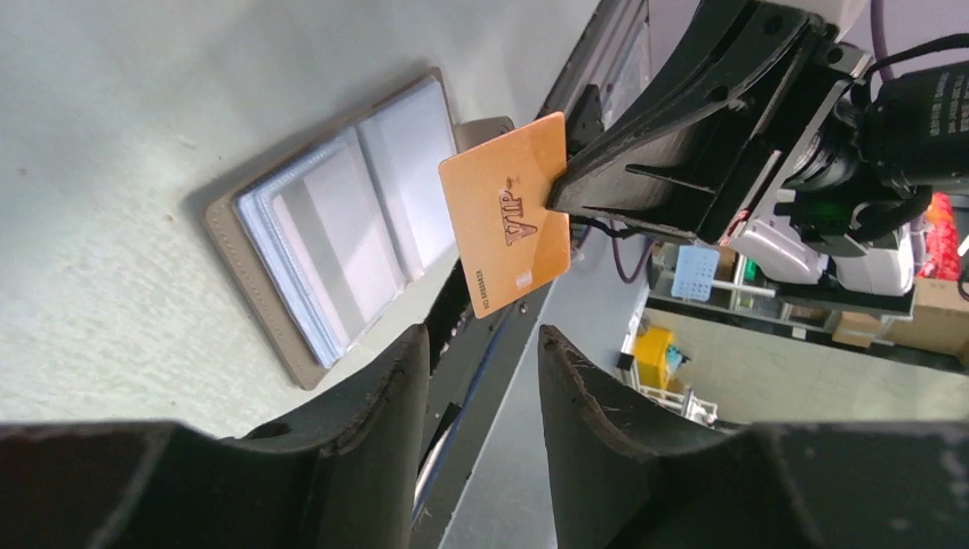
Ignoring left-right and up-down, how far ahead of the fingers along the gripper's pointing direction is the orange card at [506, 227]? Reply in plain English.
Around 6.2 cm forward.
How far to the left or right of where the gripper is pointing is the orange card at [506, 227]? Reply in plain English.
Just about 1.0 cm right.
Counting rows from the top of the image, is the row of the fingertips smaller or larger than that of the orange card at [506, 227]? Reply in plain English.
The row number is larger for the fingertips.
